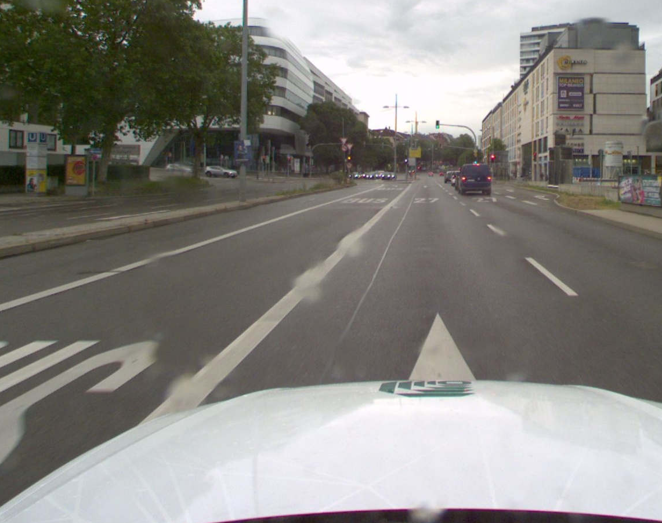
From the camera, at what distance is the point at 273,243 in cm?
1274

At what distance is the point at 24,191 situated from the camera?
4119 centimetres

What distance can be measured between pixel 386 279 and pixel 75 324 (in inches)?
156

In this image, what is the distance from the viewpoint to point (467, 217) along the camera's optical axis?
17.8m

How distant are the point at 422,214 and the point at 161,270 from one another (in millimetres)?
11200

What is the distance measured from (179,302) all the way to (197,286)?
105cm

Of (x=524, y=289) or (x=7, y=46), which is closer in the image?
(x=524, y=289)

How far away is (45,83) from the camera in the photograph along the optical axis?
108 ft

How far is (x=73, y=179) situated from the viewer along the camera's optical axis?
37.3 meters

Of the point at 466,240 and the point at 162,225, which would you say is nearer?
the point at 466,240

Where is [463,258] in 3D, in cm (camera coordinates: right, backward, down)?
(241, -991, -4)

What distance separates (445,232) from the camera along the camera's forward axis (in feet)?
45.0

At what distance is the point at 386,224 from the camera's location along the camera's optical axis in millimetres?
15934

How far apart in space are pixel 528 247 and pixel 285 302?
6.02 m

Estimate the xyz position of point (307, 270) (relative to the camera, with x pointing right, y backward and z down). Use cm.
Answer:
(-30, -932, 11)

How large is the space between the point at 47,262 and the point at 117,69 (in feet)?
83.0

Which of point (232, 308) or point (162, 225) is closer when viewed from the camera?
point (232, 308)

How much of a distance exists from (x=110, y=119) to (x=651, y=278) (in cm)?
3545

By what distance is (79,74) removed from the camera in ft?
107

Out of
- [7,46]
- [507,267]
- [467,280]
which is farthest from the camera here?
[7,46]

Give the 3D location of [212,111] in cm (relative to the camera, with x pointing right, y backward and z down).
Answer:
(-1046, -5203, -1358)

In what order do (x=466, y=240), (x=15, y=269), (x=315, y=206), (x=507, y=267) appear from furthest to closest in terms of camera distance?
(x=315, y=206)
(x=466, y=240)
(x=15, y=269)
(x=507, y=267)

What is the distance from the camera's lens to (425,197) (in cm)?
3130
